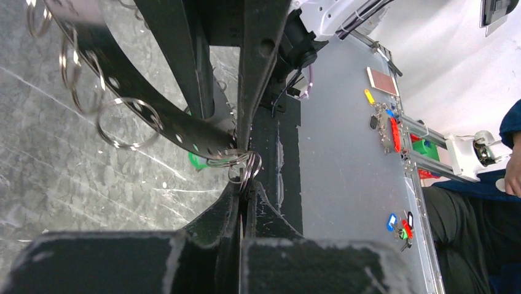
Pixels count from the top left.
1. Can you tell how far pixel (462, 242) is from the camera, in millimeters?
Pixel (462, 242) sits about 896 millimeters away.
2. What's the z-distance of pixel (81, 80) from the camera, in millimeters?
Maybe 369 millimeters.
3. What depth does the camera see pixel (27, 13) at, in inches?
13.8 inches from the camera.
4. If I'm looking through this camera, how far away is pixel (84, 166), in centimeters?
I'd estimate 33.8 centimeters.
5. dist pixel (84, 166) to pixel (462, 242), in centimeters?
Roughly 111.5 centimeters.
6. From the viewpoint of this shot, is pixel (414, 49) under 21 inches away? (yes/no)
no
